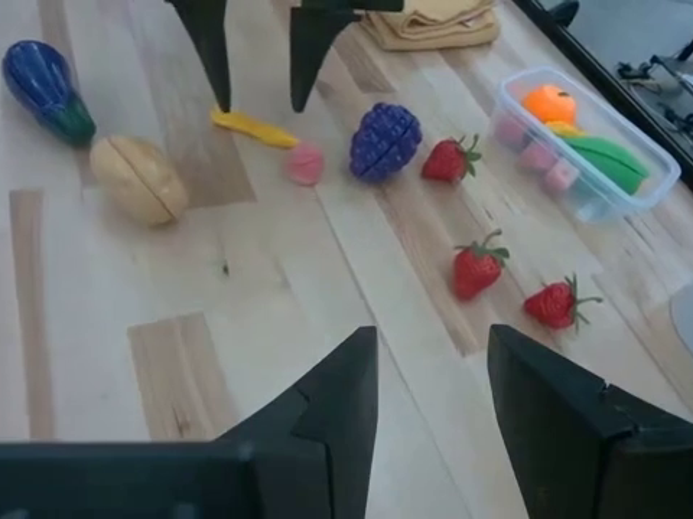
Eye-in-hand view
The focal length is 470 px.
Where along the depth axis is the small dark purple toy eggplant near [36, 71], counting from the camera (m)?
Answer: 0.282
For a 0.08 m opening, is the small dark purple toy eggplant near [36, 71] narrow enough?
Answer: yes
